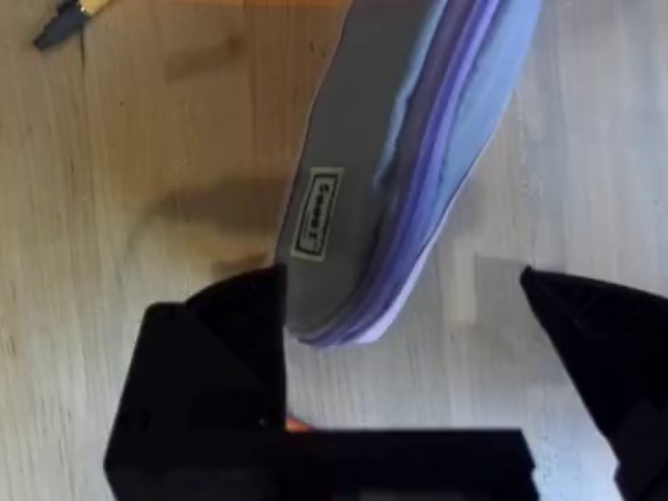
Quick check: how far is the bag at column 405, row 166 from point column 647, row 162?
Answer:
Straight line: 0.159 m.
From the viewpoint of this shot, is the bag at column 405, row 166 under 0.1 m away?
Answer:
nope
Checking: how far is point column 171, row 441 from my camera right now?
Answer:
Estimated at 0.099 m.
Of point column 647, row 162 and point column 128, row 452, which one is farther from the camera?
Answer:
Point column 647, row 162.
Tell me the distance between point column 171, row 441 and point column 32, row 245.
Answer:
Just about 0.222 m.
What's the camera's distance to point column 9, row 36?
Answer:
Looks like 0.267 m.
